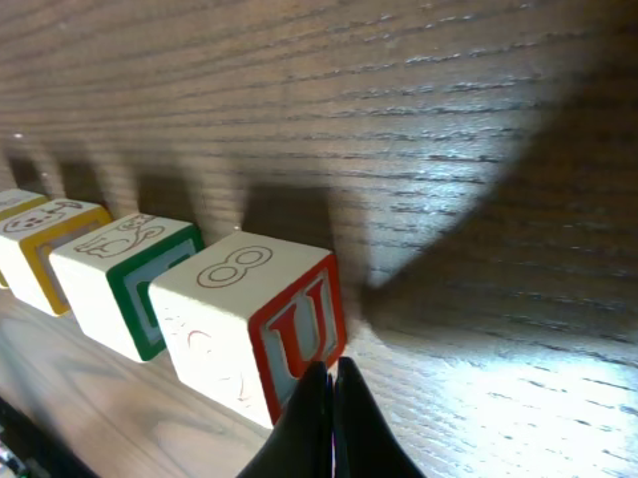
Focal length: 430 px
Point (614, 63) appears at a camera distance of 0.055 metres.
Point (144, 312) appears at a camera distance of 0.114 metres.
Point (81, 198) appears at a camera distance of 0.161 metres.
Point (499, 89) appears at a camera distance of 0.064 metres.
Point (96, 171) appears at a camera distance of 0.145 metres.
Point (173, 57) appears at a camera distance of 0.101 metres.
